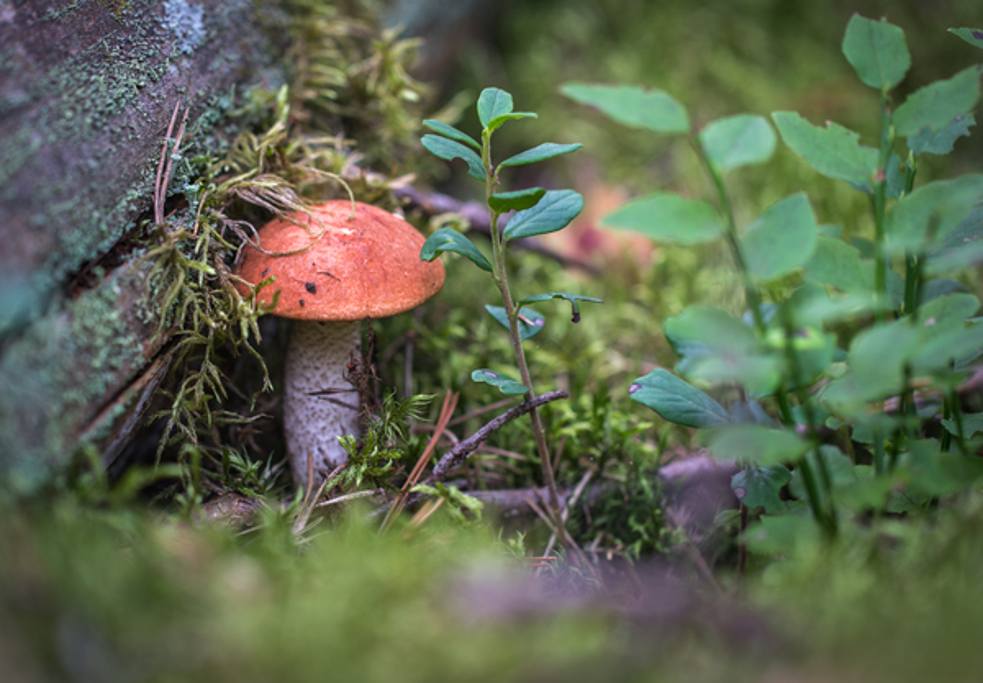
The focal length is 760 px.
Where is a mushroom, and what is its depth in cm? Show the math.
Pixel: (333, 310)
Opposite edges: (300, 483), (356, 205)
Size in pixels = √((356 - 300)² + (483 - 205)²) = 284 px
Physical size ≈ 8.5 cm
Distance from the camera = focal length × physical size / size in pixels = 760 × 8.5 / 284 = 22.7 cm
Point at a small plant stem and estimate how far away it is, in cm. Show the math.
Pixel: (518, 343)
Opposite edges: (482, 133), (564, 546)
Size in pixels = √((564 - 482)² + (546 - 133)²) = 421 px
Physical size ≈ 11.5 cm
Distance from the camera = focal length × physical size / size in pixels = 760 × 11.5 / 421 = 20.8 cm
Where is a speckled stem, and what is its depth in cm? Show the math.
Pixel: (321, 410)
Opposite edges: (305, 488), (325, 323)
Size in pixels = √((325 - 305)² + (488 - 323)²) = 166 px
Physical size ≈ 5.5 cm
Distance from the camera = focal length × physical size / size in pixels = 760 × 5.5 / 166 = 25.2 cm
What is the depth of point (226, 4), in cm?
25.6
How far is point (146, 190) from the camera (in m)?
0.212
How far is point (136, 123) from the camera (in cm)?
21.0
